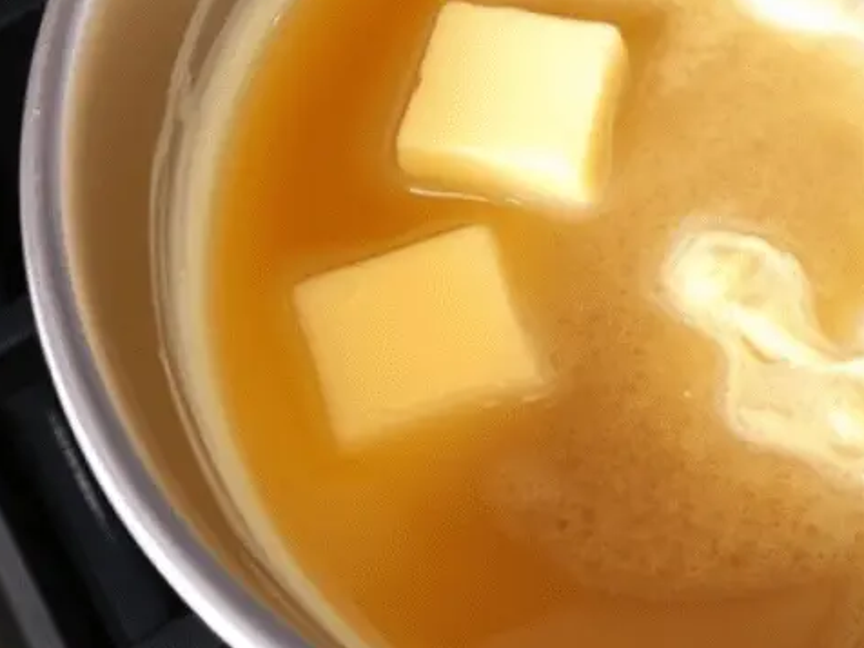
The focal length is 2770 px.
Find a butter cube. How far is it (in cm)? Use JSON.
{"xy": [414, 336], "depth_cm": 36.2}
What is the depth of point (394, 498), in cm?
35.7
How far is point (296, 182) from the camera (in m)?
0.383
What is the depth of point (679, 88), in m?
0.390
